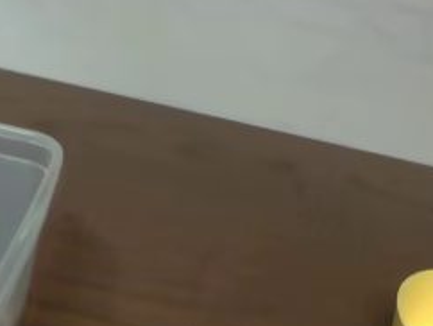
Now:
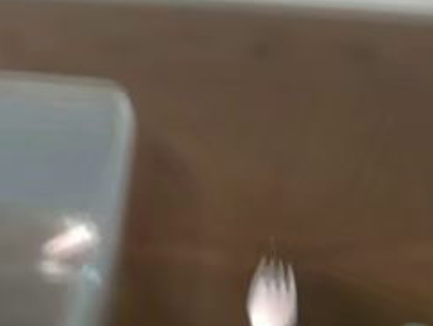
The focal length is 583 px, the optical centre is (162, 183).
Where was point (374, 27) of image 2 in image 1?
[299, 150]
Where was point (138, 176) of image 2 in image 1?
[52, 246]
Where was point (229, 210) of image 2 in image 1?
[146, 292]
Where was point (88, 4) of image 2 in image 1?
[25, 85]
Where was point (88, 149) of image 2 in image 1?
[5, 196]
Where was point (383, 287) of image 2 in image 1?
out of view
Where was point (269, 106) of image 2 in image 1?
[195, 201]
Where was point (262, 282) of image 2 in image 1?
out of view
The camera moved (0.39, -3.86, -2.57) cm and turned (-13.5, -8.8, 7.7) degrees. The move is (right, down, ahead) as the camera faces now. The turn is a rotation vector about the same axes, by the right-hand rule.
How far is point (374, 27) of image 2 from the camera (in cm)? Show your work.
Match in image 1: (299, 150)
Lens distortion: small
With the camera's turn undone = (299, 150) rotated by (13.5, 8.8, -7.7) degrees = (391, -24)
Disparity in y = -24 - 27 = -51 px
Pixels from centre = -24 - 183 = -207 px
Depth = (focal length * move down - pixels from centre * move ahead) / disparity = (583 * (-3.86) - (-207) * (-2.57)) / (-51) = (-2250.38 - 531.99) / (-51) = -2782.37 / (-51) = 54.6 cm
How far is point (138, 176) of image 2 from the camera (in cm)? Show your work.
Match in image 1: (52, 246)
Lens distortion: small
With the camera's turn undone = (52, 246) rotated by (13.5, 8.8, -7.7) degrees = (143, 116)
Disparity in y = 116 - 176 = -60 px
Pixels from centre = 116 - 183 = -67 px
Depth = (focal length * move down - pixels from centre * move ahead) / disparity = (583 * (-3.86) - (-67) * (-2.57)) / (-60) = (-2250.38 - 172.19) / (-60) = -2422.57 / (-60) = 40.4 cm
